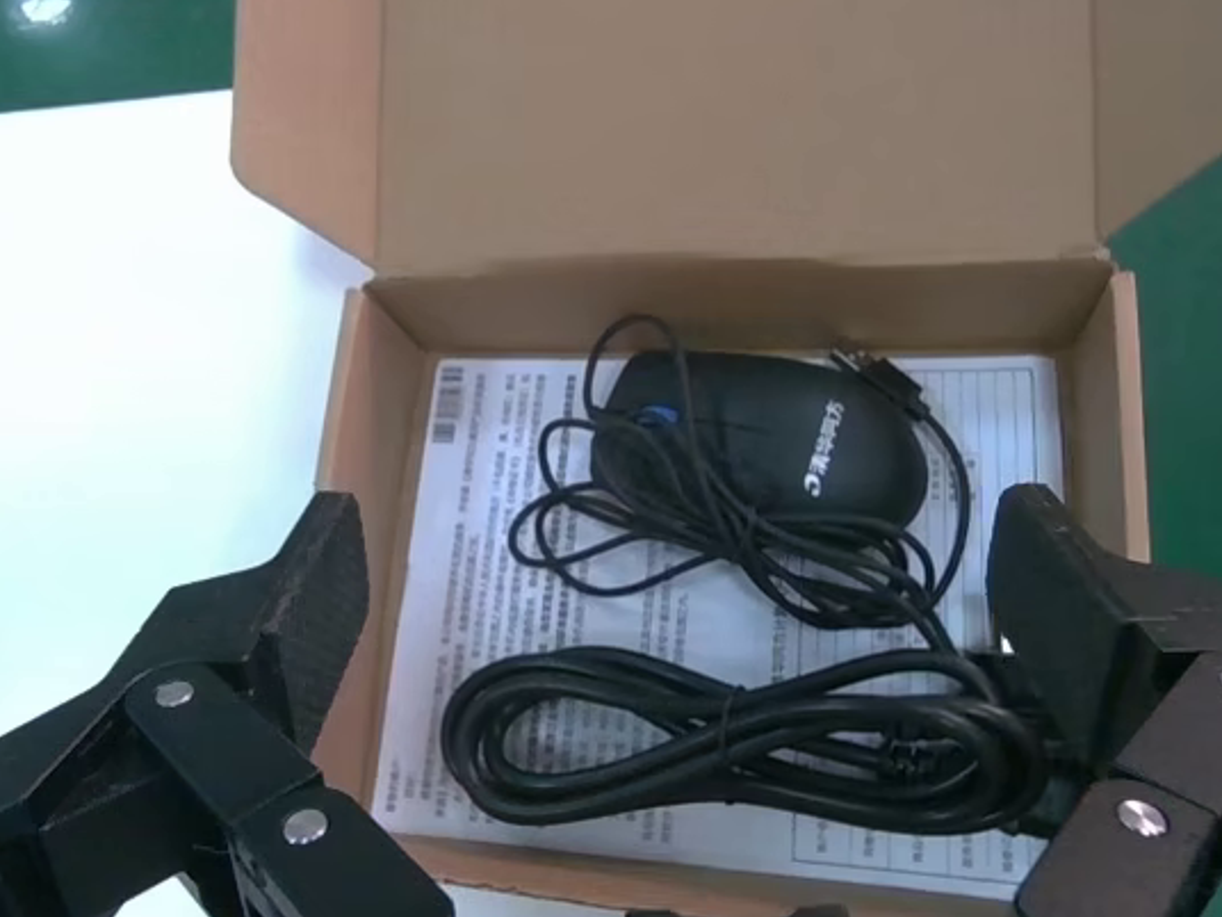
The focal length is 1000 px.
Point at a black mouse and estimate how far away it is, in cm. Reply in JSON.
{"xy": [758, 439], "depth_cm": 29.1}
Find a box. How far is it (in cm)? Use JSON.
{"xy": [744, 133], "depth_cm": 29.1}
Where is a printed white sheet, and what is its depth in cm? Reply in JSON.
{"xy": [482, 585], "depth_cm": 33.0}
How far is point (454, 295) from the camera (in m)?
0.321
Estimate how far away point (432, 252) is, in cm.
31.4
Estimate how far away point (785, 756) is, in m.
0.271
